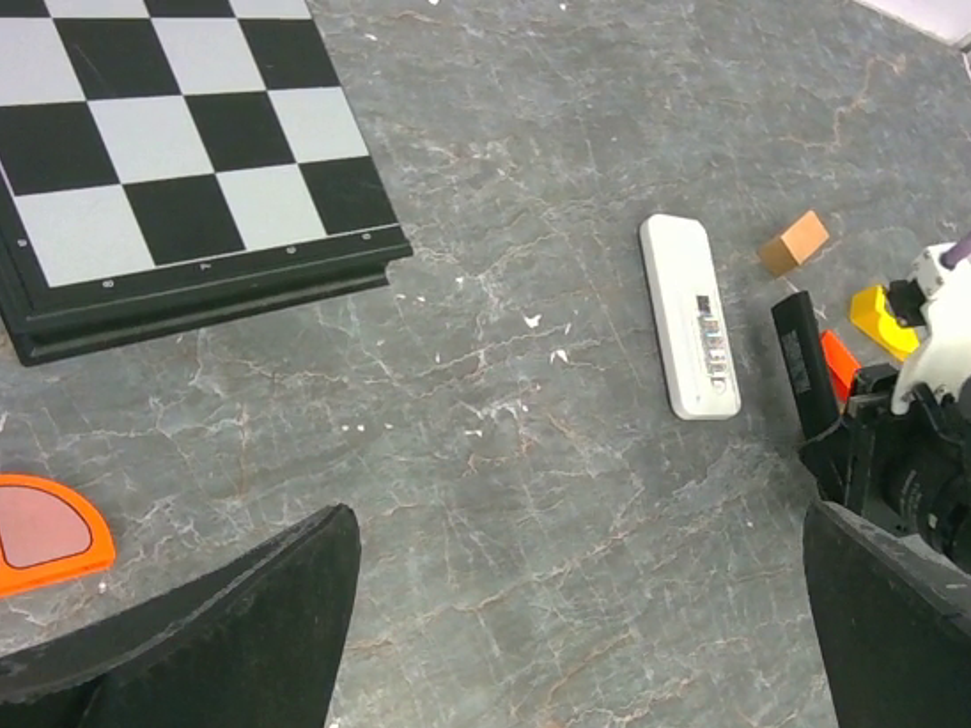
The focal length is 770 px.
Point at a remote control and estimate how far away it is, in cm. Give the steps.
Pixel: (674, 238)
Endpoints: (670, 216), (708, 418)
Span in pixels = √((708 - 670)² + (418 - 216)²) = 206 px
Real span ≈ 13.1 cm
Distance from the camera = focal length · real span / span in pixels = 770 · 13.1 / 206 = 49.0 cm
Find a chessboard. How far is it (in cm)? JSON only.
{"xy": [142, 128], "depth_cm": 30.2}
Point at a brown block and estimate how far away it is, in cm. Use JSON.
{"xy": [794, 247], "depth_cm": 53.2}
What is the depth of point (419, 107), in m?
0.422
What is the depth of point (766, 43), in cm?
62.1
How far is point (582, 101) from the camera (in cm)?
49.2
